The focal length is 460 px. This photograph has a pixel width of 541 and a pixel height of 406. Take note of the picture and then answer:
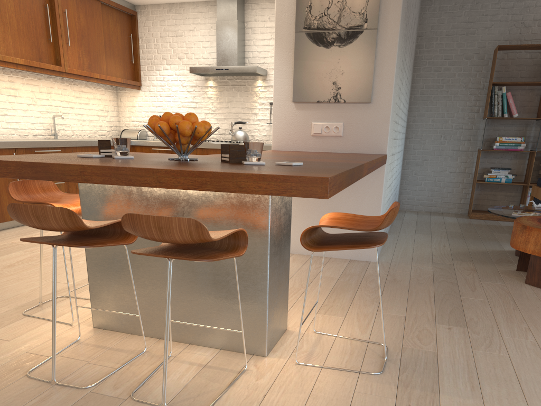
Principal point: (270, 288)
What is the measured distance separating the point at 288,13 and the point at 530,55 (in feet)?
13.4

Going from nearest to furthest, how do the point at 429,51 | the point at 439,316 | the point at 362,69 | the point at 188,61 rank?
the point at 439,316 < the point at 362,69 < the point at 429,51 < the point at 188,61

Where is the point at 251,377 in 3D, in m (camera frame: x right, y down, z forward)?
(-0.09, 0.40, 2.10)

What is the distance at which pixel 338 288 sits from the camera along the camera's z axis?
3.35 meters

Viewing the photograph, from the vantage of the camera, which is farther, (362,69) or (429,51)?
(429,51)

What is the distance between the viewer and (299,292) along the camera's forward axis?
3.24 m

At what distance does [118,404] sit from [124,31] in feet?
21.7

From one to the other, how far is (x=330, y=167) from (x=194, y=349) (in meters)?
1.11

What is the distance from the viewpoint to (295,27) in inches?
146

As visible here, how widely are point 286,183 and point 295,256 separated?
8.65 feet

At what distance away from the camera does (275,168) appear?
6.18 feet

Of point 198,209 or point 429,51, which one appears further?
point 429,51

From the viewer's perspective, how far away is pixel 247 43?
6486 millimetres

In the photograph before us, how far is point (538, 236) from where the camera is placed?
133 inches

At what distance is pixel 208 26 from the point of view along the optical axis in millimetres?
6580

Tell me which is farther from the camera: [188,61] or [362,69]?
[188,61]

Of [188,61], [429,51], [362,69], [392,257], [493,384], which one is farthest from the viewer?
[188,61]

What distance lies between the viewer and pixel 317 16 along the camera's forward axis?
363 cm

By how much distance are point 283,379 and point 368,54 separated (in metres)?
2.80

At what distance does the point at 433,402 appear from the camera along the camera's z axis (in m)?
1.94

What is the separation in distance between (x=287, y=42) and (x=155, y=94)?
13.1ft

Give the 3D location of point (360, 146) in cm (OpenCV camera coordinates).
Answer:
(75, -119, 384)

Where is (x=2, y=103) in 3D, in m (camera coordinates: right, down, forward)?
(-3.13, -2.16, 5.39)
